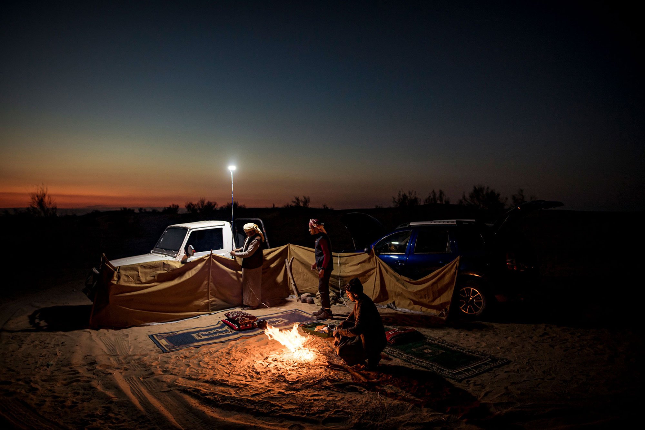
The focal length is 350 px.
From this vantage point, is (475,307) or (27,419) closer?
(27,419)

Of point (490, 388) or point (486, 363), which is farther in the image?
point (486, 363)

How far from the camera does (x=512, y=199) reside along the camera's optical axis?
34.2 metres

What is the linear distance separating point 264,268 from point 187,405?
5565mm

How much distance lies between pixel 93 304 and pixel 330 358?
4.87 metres

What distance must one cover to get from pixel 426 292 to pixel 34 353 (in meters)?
7.16

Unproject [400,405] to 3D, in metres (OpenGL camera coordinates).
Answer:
(0.87, -2.13, -3.96)

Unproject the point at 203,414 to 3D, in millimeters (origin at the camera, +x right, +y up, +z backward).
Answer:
(-1272, -2138, -3799)

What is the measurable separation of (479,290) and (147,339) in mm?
6380

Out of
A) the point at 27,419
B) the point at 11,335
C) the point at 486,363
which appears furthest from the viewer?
the point at 11,335

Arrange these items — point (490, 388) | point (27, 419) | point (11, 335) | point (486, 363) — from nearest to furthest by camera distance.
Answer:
point (27, 419) → point (490, 388) → point (486, 363) → point (11, 335)

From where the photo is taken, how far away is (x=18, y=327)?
6.94 metres

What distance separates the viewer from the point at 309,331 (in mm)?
6676

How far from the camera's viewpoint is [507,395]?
4.12m

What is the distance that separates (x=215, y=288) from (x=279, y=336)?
284 cm

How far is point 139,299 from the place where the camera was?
7273mm

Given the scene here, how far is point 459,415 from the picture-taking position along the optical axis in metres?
3.72

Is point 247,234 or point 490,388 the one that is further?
point 247,234

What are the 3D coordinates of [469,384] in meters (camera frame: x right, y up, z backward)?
(1.85, -2.13, -4.47)

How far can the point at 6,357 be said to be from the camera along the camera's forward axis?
5395 millimetres

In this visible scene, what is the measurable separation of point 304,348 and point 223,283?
3.44m

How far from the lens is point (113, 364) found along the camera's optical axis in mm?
5191

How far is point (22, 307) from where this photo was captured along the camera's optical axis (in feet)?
28.1
